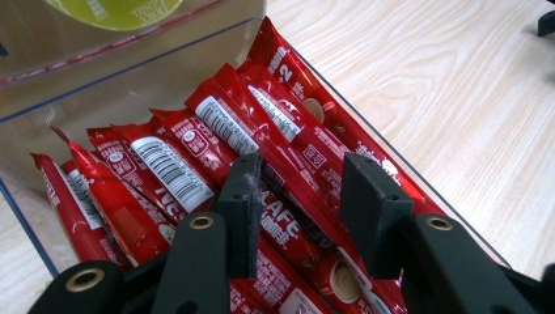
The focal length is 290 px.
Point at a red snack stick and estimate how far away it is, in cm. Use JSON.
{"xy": [207, 148], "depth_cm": 11.6}
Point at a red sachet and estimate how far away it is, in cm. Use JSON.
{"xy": [90, 242], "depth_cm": 9.3}
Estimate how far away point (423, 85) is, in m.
0.254
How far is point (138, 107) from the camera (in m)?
0.125
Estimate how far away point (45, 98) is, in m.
0.093
